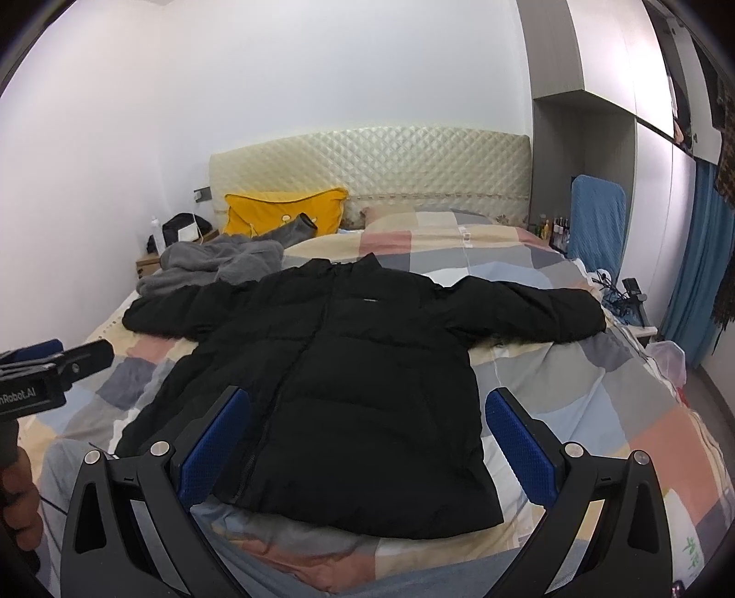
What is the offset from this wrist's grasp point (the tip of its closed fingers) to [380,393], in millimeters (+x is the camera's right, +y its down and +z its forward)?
(21, 84, 252)

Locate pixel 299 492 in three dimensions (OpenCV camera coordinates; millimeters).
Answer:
(-63, 181, 228)

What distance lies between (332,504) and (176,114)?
206.1cm

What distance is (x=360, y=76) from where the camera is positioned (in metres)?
1.086

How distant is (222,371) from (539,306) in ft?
2.077

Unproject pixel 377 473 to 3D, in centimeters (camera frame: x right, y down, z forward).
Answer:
(1.4, 17.3, 25.9)

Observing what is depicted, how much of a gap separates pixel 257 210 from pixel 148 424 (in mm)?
1159

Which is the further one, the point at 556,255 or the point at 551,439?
the point at 556,255

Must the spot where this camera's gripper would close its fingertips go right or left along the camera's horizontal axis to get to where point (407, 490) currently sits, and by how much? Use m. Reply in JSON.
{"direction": "right", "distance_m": 0.042}

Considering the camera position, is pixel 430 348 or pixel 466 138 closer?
pixel 430 348

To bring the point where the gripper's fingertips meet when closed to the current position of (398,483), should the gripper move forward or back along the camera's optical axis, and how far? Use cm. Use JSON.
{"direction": "forward", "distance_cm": 12.0}

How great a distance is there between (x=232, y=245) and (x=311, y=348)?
0.750 metres

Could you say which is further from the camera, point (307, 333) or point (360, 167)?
point (360, 167)

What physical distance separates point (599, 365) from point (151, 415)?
82.7cm

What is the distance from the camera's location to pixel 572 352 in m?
0.469

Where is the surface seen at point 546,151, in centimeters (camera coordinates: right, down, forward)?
(96.5, -82.4, 109.9)

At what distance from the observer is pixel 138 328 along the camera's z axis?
643 millimetres

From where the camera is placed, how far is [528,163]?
114.9 centimetres

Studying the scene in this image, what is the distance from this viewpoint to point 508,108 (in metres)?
1.078

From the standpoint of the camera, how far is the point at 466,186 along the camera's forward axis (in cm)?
124.6

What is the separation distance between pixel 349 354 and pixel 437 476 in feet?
0.786

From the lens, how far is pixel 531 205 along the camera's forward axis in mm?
1261

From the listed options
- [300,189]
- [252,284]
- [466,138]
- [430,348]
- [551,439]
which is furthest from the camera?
[300,189]

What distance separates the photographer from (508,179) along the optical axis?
47.27 inches

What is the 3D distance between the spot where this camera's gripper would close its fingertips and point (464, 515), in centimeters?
21.9

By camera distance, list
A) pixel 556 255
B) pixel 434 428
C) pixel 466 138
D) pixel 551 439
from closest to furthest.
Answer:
pixel 551 439, pixel 434 428, pixel 556 255, pixel 466 138

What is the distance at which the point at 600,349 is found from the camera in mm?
453
